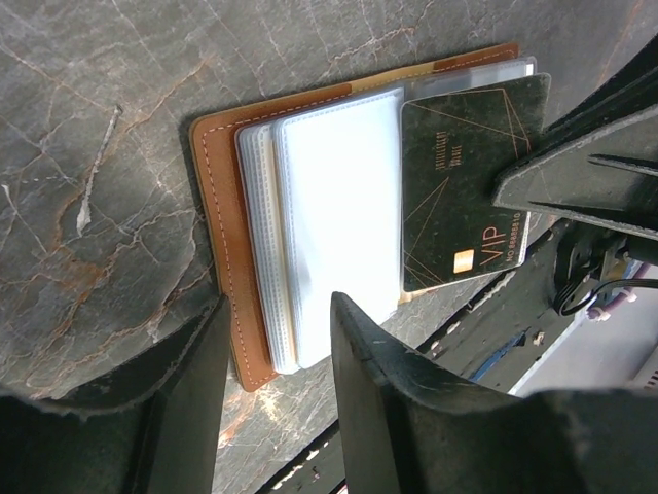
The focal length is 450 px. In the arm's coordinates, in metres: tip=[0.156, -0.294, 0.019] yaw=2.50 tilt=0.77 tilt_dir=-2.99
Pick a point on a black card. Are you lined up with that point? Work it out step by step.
Black card: at (471, 129)
Where the gripper would land if lowered straight down: (273, 300)
Gap right in the image ~ 0.073 m
Gap up in the image ~ 0.053 m
Image right, in the arm's axes = (cos(yaw), sin(yaw)) = (cos(2.50), sin(2.50)) = (-0.801, 0.598)
Image up, in the arm's axes = (-sin(yaw), cos(yaw)) = (-0.598, -0.801)
Move = gap right * image right + gap up * image up = 0.073 * (-0.801, 0.598) + 0.053 * (-0.598, -0.801) = (-0.090, 0.001) m
Target = tip + move = (0.156, -0.294) + (-0.090, 0.001) = (0.066, -0.293) m
Distance to move = sqrt((-0.090)**2 + 0.001**2) = 0.090 m
Lined up (within 0.02 m)? 0.090 >= 0.02, so no
